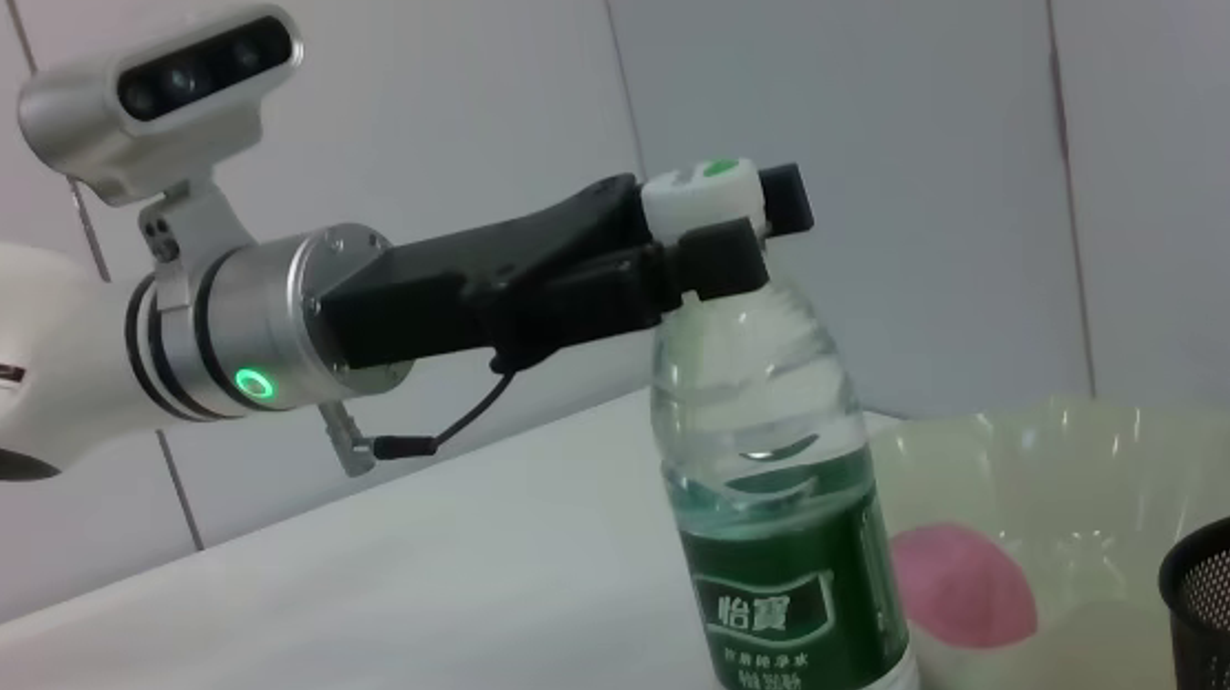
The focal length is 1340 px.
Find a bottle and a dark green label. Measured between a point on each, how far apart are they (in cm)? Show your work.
Bottle: pixel (757, 416), depth ~ 37.4 cm
Dark green label: pixel (797, 598), depth ~ 38.2 cm
Offset across the image ~ 5.3 cm
Depth offset = 38.2 - 37.4 = 0.8 cm
Total distance = sqrt(offset across the image**2 + depth offset**2) = sqrt(5.3**2 + 0.8**2) = 5.4 cm
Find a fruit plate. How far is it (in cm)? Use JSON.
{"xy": [1087, 487], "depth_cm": 57.8}
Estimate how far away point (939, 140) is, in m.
0.688
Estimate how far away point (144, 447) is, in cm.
83.4
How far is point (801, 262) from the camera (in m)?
0.832
